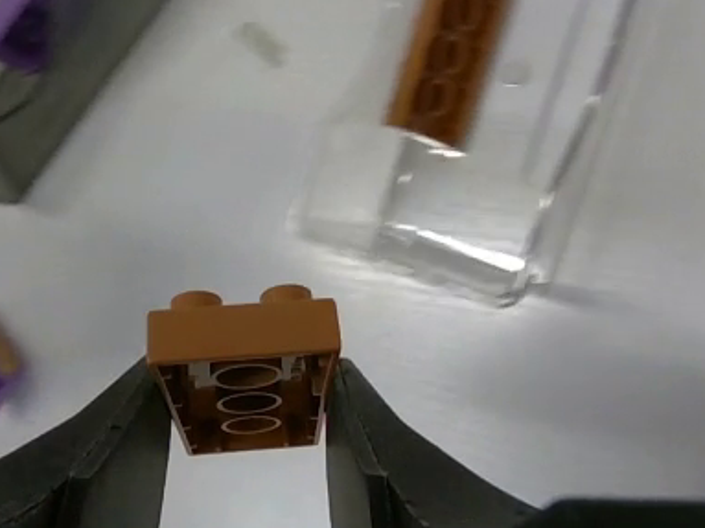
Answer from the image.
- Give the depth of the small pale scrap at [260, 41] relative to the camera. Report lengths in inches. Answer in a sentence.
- The camera sees the small pale scrap at [260, 41] at a depth of 12.8 inches.
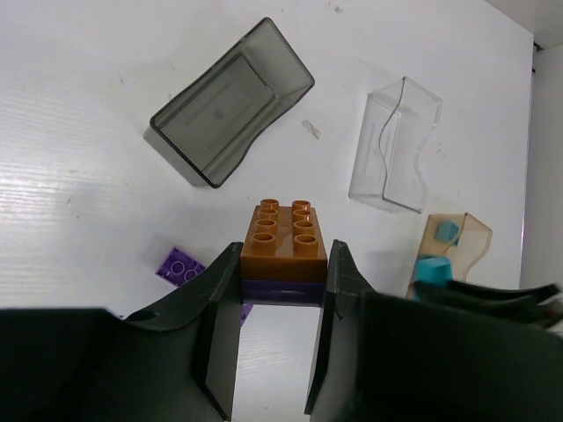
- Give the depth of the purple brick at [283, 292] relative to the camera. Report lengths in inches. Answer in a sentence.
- The camera sees the purple brick at [283, 292] at a depth of 5.2 inches.
